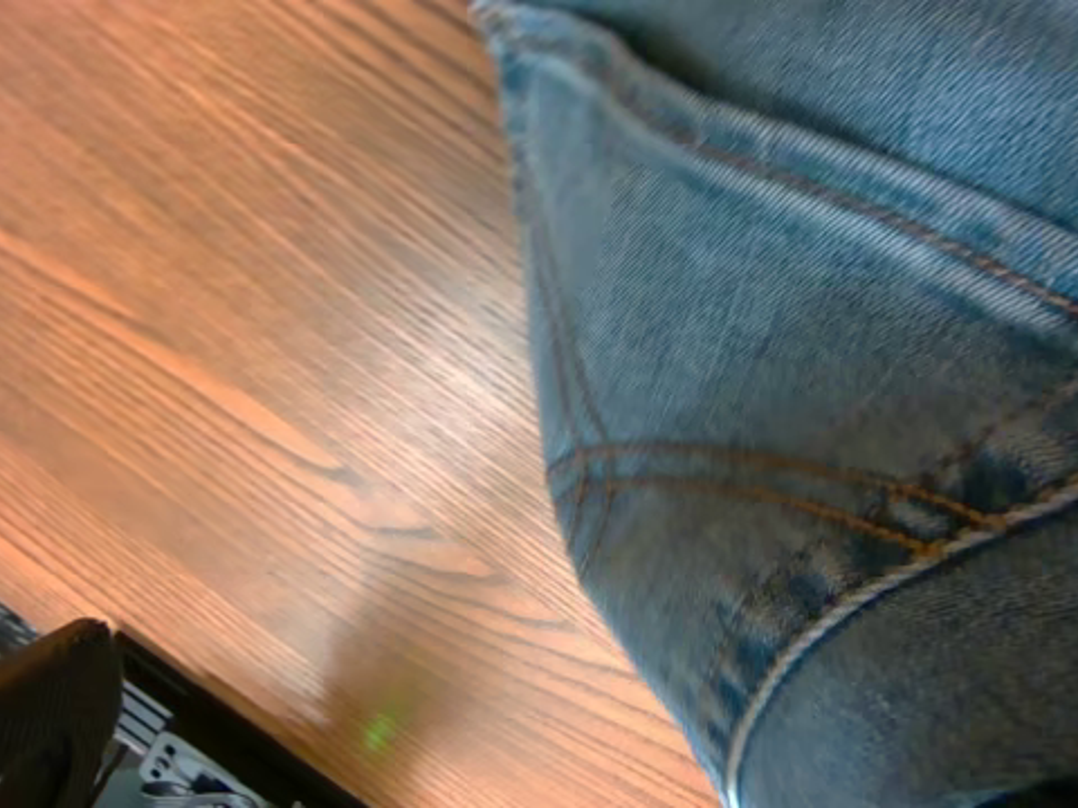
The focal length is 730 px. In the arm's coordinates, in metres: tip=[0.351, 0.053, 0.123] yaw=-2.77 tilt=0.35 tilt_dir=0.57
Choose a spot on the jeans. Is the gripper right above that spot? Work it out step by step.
Jeans: pixel (854, 187)
Spot straight below the gripper: (610, 341)
Offset right in the picture ≈ 0.047 m
Offset up in the picture ≈ 0.041 m
Picture right, in the arm's axes = (cos(yaw), sin(yaw)) = (cos(-2.77), sin(-2.77)) = (-0.932, -0.363)
Picture up, in the arm's axes = (-sin(yaw), cos(yaw)) = (0.363, -0.932)
Move = offset right · picture right + offset up · picture up = 0.047 · (-0.932, -0.363) + 0.041 · (0.363, -0.932) = (-0.029, -0.055) m
New position = tip + move = (0.351, 0.053) + (-0.029, -0.055) = (0.322, -0.002) m
Length of the move = √((-0.029)² + (-0.055)²) = 0.062 m
Lined up (within 0.02 m)? 0.062 ≥ 0.02, so no
